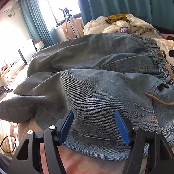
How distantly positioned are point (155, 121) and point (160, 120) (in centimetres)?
2.2

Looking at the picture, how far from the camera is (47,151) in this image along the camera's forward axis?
42 millimetres

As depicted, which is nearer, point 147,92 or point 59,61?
point 147,92

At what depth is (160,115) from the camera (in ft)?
0.348

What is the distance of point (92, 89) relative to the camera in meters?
0.154

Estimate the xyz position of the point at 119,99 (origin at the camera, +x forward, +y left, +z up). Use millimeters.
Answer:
(132, -55, -22)

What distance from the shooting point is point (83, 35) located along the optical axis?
1.128 m

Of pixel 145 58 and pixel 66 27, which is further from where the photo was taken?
pixel 66 27

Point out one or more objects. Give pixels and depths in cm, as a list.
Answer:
- jeans [91, 87]: 15.7 cm

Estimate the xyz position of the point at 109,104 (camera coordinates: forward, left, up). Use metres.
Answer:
(0.128, -0.036, -0.029)

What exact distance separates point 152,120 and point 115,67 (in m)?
0.167

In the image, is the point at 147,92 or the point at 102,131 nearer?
the point at 102,131

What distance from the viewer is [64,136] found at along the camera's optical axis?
0.072 metres

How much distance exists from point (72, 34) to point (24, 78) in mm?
1067

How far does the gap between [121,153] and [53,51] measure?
40.6cm

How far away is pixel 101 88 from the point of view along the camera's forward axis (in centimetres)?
15.0

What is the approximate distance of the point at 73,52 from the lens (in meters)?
0.294

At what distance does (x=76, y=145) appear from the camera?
0.117 meters
